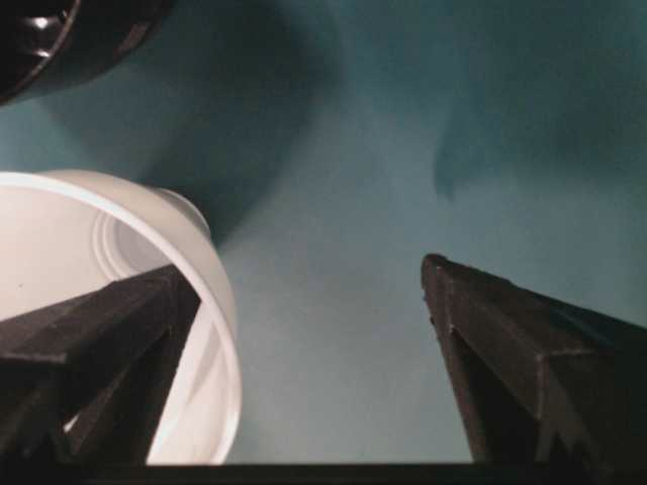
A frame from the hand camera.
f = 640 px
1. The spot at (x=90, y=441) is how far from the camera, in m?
I'd say 0.088 m.
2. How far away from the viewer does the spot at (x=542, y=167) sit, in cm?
18.2 cm or so.
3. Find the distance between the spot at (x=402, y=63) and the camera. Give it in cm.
Approximately 17.4 cm.
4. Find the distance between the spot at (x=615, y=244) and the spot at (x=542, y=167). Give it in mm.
That's roughly 34 mm.
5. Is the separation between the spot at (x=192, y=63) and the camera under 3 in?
nope
